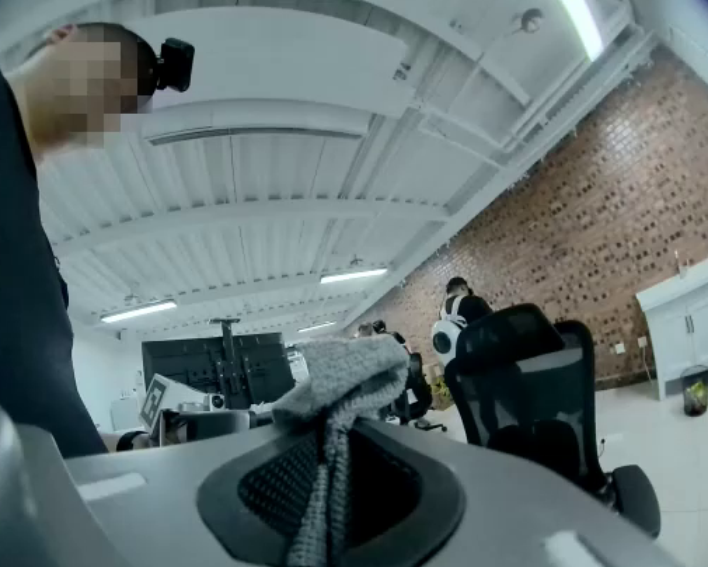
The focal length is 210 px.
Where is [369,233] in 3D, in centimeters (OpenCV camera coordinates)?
(23.7, -75.9, 322.8)

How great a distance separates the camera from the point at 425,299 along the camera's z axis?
3715mm

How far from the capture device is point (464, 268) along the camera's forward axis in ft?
9.758

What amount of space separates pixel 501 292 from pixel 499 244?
60.7cm

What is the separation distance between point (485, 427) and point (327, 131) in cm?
184.9

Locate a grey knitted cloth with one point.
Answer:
[341,371]

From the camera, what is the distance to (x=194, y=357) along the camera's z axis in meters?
1.267

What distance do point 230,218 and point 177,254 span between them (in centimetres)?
99.6

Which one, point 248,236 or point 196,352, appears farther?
point 248,236

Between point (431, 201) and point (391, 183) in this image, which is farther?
point (431, 201)

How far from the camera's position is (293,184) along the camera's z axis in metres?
1.983

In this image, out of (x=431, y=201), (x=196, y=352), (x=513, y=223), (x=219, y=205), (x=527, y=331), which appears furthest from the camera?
(x=431, y=201)

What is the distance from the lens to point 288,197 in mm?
2097

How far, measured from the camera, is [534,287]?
208.8 centimetres

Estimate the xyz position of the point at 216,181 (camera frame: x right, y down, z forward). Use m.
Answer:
(-1.178, -0.925, 1.591)

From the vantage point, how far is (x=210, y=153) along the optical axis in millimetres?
1347

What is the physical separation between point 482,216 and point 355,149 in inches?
75.00

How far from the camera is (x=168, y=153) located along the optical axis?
115.7cm
